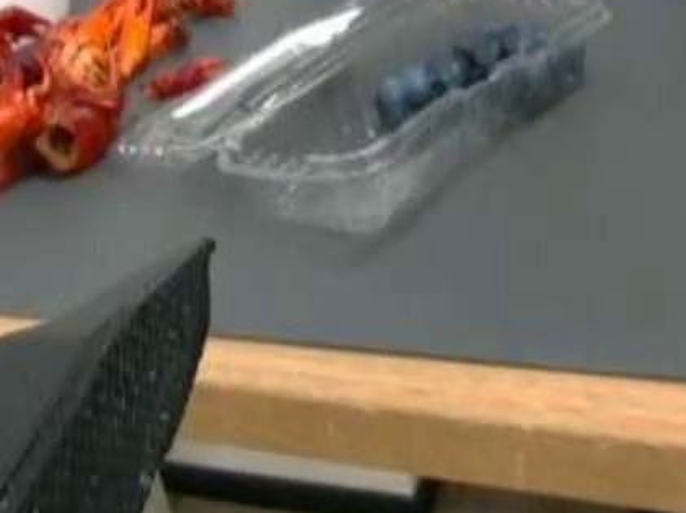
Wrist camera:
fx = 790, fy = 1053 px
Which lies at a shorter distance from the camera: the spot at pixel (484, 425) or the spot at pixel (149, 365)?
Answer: The spot at pixel (149, 365)
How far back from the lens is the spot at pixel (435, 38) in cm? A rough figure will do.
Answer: 45 centimetres
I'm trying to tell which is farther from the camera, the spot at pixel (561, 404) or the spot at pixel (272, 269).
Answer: The spot at pixel (272, 269)
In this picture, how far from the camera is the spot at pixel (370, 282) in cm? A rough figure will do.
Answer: 31 centimetres
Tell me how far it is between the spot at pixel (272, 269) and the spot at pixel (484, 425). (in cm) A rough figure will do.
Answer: 12 centimetres
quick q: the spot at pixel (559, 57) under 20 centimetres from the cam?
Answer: No
